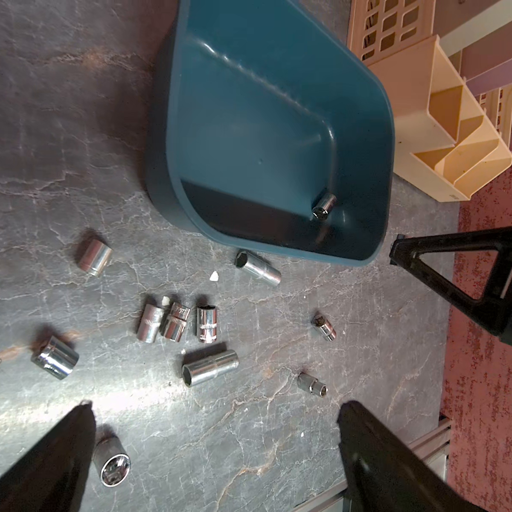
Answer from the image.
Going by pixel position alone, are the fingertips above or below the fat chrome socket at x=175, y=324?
The fingertips appear below the fat chrome socket at x=175, y=324 in the photo.

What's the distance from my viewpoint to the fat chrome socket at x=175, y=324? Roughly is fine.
Around 21cm.

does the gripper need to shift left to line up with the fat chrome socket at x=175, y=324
Yes.

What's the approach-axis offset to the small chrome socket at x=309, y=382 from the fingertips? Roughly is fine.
Roughly 16cm.

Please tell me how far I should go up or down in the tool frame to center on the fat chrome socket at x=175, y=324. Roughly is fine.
The gripper should go 5cm down.

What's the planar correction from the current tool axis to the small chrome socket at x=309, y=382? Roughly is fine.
The gripper should go 10cm right and 17cm down.

